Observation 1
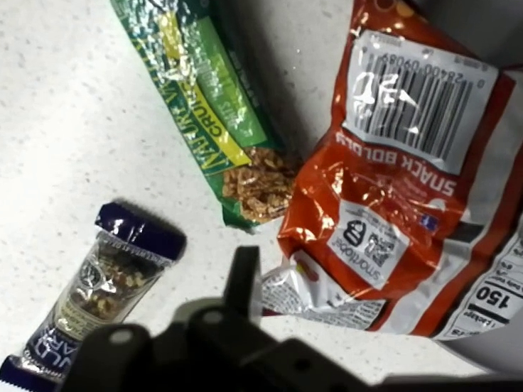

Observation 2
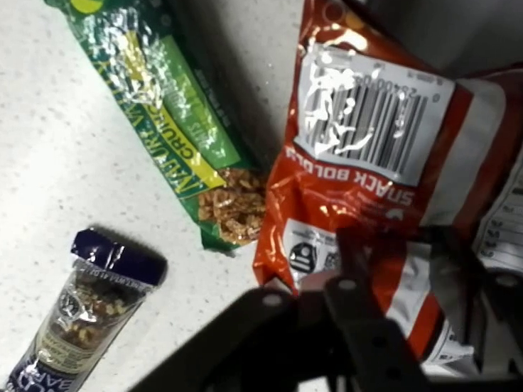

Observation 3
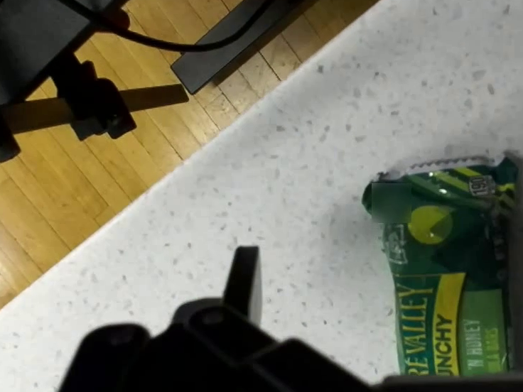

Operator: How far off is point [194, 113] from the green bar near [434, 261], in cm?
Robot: 112.9 centimeters.
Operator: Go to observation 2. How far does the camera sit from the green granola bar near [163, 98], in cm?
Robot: 19.8 centimeters.
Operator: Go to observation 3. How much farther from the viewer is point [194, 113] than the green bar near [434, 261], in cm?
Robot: 108.7 centimeters.
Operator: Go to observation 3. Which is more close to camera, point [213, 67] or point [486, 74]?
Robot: Point [486, 74].
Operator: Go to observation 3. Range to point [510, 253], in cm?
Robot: 18.3 centimeters.
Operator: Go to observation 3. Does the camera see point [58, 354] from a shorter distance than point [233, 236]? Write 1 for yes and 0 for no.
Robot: 0
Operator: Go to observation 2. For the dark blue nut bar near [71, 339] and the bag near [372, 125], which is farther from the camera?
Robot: The dark blue nut bar.
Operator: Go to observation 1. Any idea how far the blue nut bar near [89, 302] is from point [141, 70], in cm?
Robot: 13.5 centimeters.
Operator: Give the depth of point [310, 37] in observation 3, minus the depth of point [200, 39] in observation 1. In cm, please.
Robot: 93.4 centimeters.
